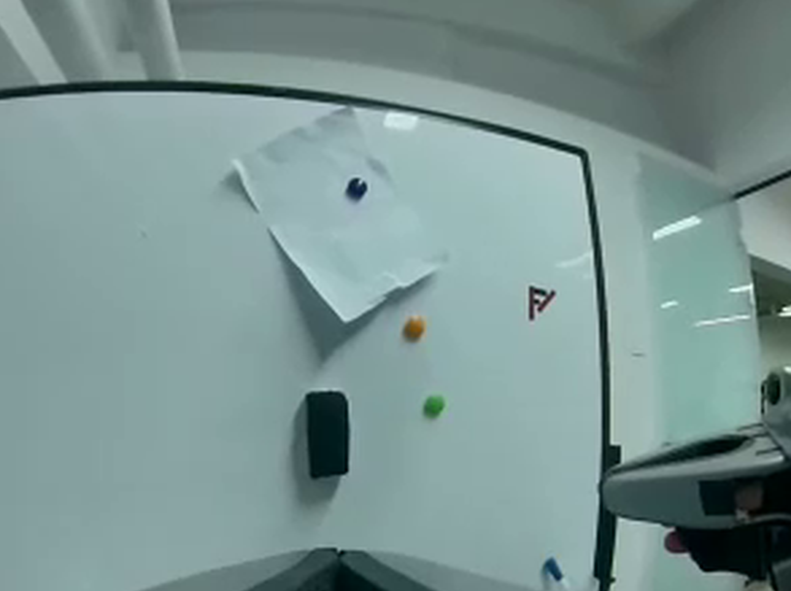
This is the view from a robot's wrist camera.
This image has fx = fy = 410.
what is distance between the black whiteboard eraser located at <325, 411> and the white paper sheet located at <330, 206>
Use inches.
Close to 12.0 inches.
